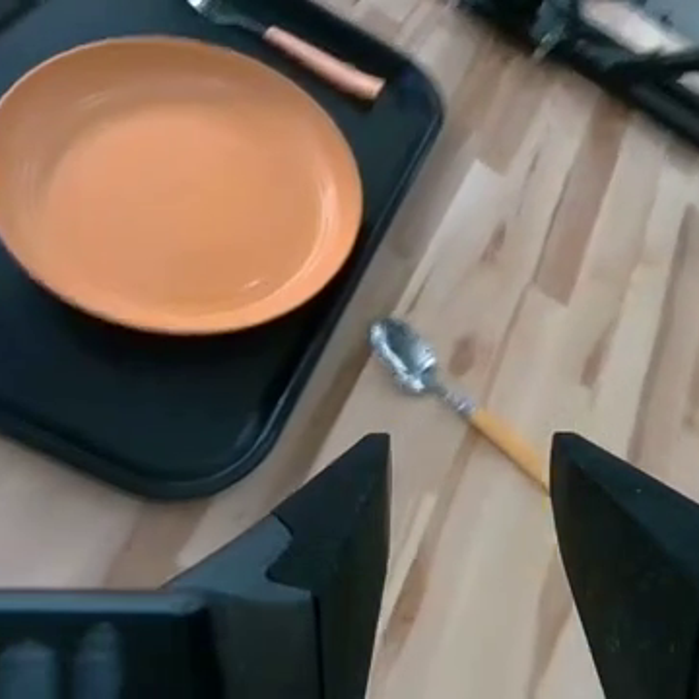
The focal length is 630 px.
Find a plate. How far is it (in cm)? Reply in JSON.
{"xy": [169, 181], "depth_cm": 47.0}
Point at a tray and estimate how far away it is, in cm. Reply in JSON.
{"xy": [156, 408], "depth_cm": 40.5}
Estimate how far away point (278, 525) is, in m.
0.07
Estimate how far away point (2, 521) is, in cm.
35.1
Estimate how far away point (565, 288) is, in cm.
57.6
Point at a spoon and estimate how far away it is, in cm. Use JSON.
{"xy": [402, 350], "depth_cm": 48.4}
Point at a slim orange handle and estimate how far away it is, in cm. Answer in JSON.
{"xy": [354, 80], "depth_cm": 56.5}
